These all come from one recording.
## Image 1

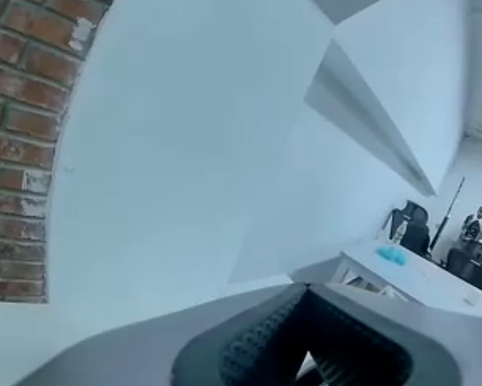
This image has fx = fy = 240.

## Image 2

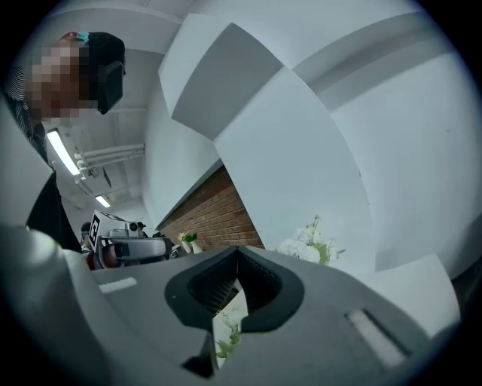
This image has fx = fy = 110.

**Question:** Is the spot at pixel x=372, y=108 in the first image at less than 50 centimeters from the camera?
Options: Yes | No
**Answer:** No

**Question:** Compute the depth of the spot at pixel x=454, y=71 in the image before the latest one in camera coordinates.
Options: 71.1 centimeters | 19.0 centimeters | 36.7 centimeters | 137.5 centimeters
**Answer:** 137.5 centimeters

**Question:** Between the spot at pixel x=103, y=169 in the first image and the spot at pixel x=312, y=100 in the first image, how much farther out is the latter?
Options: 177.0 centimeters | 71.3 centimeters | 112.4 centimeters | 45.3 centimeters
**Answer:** 45.3 centimeters

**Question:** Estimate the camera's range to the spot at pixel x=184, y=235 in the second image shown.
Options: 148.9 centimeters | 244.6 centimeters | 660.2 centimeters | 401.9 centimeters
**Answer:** 148.9 centimeters

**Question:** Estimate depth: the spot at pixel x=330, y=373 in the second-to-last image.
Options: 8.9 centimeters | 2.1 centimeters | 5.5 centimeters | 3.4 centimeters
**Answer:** 8.9 centimeters

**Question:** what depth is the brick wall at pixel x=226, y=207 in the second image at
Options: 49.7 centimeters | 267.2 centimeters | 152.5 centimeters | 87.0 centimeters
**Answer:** 87.0 centimeters

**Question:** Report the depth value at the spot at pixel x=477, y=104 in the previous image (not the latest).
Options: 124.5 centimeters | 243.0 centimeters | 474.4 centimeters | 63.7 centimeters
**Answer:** 243.0 centimeters

